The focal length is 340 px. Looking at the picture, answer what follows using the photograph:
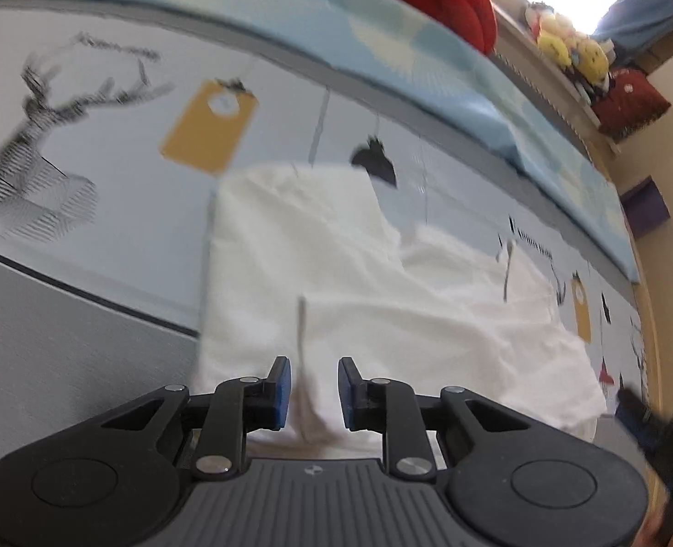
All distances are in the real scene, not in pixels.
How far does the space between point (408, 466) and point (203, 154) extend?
0.872 feet

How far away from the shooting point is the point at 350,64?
15.74 inches

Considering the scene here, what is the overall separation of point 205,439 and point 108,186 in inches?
8.65

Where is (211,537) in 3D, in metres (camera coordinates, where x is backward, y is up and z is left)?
(-0.039, -0.041, 0.019)

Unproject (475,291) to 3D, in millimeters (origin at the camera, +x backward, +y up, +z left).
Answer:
(-346, -19, -150)

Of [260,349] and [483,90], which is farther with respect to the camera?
[483,90]

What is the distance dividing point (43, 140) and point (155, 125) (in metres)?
0.10

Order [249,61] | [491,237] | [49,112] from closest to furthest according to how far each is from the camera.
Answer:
[49,112], [249,61], [491,237]

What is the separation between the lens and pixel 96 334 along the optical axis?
16.9 centimetres

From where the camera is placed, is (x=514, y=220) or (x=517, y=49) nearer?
(x=514, y=220)

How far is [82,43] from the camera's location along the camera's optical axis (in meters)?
0.23

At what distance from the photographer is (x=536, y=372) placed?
0.34 m

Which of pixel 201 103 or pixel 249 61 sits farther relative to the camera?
pixel 249 61

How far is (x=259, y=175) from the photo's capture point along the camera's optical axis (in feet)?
0.87

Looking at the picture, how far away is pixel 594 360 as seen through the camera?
0.46m

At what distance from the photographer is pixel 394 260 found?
29.6 cm

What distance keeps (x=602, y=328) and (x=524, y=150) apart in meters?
0.38

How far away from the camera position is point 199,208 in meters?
0.23

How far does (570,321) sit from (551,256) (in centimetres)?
11.0

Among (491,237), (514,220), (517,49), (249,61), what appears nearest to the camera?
(249,61)

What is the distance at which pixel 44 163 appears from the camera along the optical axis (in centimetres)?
18.1

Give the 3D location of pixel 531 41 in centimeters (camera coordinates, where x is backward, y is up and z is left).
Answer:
(-84.4, 81.3, -69.8)

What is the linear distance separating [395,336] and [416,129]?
0.29 meters
